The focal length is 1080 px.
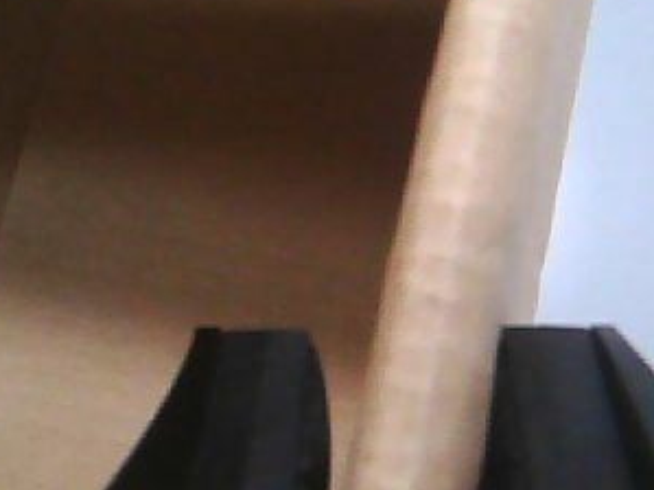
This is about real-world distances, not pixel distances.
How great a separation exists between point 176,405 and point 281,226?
228mm

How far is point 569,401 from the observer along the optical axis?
0.100m

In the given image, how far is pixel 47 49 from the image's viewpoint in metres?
0.355

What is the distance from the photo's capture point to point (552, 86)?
0.131m

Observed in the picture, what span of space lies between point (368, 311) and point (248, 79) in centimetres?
8.3

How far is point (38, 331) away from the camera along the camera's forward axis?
339 mm

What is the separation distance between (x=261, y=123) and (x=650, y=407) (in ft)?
0.828

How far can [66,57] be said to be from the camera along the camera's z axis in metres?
0.355

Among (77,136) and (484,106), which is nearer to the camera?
(484,106)

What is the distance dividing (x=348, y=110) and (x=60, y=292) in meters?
0.105

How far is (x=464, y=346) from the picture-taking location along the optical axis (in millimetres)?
102

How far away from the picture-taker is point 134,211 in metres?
0.341

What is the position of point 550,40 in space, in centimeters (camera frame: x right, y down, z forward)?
(2.4, -2.2, 11.4)

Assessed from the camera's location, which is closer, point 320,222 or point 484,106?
point 484,106

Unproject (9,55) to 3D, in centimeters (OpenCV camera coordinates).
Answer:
(-10.4, -6.3, 35.6)

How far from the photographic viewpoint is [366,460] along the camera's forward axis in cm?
9.9

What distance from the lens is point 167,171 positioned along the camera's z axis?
340 millimetres

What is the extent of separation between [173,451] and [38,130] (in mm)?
271

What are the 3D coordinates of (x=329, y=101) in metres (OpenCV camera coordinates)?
(0.000, -0.045, 0.338)

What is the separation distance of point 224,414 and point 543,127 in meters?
0.055
